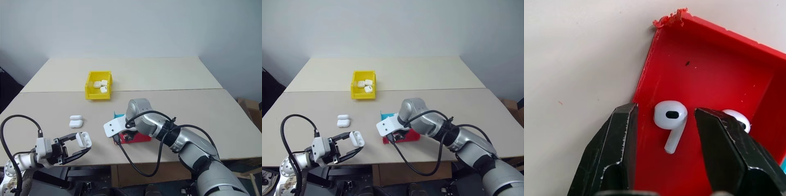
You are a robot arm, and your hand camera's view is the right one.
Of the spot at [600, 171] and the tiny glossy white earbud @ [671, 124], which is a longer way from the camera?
tiny glossy white earbud @ [671, 124]
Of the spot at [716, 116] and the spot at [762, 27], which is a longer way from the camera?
spot at [762, 27]
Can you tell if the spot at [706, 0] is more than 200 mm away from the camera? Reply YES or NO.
NO
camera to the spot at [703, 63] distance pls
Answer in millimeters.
111
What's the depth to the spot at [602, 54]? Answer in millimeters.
106
